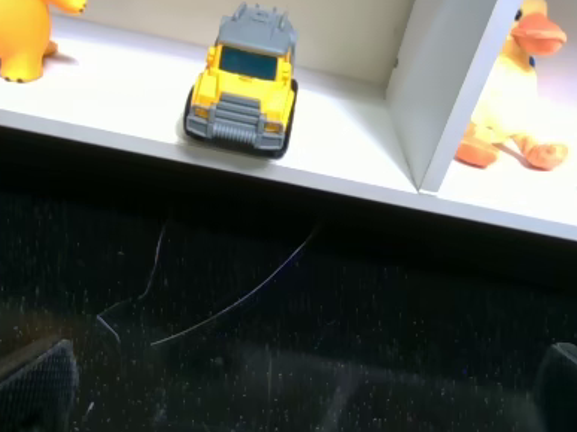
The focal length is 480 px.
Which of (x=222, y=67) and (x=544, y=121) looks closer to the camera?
(x=222, y=67)

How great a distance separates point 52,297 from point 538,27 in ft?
1.205

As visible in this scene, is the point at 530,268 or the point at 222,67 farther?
the point at 530,268

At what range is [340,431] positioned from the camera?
10.24 inches

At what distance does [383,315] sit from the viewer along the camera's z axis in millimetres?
348

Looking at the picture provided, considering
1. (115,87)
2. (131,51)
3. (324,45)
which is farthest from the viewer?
(324,45)

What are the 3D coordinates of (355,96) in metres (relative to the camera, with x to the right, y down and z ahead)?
(0.057, -0.103, 0.419)

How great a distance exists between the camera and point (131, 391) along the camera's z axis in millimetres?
252

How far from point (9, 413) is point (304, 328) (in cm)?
24.9

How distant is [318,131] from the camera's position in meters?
0.341

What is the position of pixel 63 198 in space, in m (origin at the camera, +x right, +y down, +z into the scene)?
(-0.177, -0.013, 0.376)

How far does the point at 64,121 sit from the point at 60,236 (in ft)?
0.315

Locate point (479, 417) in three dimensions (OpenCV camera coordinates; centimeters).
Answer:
(11.4, 12.1, 28.8)

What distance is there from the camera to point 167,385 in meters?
0.259

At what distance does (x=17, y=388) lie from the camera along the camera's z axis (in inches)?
3.21

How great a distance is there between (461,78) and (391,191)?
74 millimetres

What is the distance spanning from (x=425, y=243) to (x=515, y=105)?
0.465 ft

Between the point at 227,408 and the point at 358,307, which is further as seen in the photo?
the point at 358,307

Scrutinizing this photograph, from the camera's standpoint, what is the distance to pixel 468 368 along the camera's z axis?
0.322 m

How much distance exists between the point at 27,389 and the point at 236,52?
21.5cm

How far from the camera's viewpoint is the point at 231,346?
0.960 ft

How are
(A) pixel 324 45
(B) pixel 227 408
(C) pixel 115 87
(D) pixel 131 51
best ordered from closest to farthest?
(B) pixel 227 408
(C) pixel 115 87
(D) pixel 131 51
(A) pixel 324 45

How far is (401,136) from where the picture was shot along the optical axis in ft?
1.158
